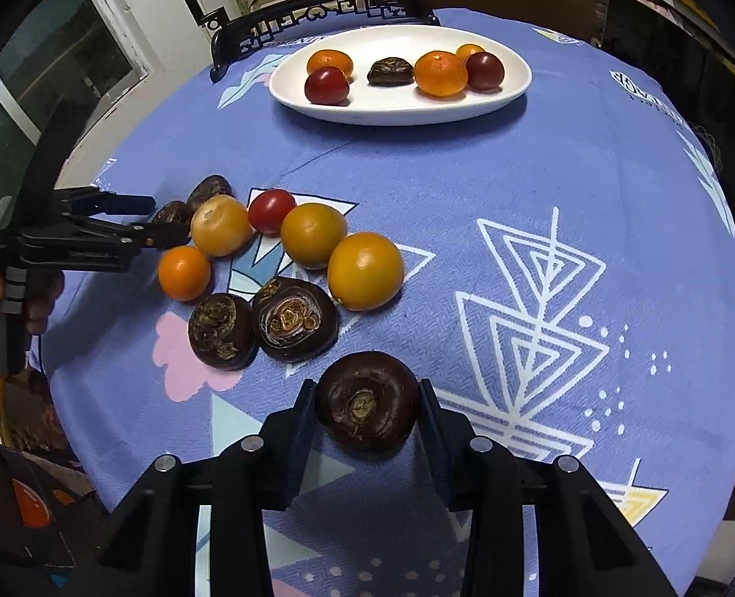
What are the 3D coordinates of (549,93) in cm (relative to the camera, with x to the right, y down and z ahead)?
(18.8, -21.6, 21.5)

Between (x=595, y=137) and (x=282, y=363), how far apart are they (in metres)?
0.308

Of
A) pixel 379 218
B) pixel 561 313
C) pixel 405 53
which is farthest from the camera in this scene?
pixel 405 53

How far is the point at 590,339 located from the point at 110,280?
37.2 centimetres

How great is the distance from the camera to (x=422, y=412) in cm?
10.7

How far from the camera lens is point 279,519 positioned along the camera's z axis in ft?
0.372

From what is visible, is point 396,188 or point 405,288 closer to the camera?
point 405,288

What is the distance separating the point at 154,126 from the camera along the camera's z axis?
341 mm

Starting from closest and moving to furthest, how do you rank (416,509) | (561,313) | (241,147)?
1. (416,509)
2. (561,313)
3. (241,147)

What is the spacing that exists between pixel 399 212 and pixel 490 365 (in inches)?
4.05

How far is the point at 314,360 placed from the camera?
5.85 inches

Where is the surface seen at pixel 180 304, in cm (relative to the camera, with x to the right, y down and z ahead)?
(-12.8, 0.3, 17.8)

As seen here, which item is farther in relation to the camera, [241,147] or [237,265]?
[241,147]

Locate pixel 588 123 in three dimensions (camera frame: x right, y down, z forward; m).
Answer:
(0.208, -0.169, 0.190)

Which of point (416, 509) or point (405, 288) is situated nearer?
point (416, 509)

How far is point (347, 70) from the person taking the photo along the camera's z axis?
9.01 inches

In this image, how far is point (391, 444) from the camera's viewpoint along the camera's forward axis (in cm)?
10.4

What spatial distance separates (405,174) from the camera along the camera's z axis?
0.190m

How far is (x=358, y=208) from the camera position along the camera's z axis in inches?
7.24

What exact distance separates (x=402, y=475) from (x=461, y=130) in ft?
0.775

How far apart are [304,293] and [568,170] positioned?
0.205 m

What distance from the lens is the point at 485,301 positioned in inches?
5.74

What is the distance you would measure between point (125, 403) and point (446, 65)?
35.3 cm
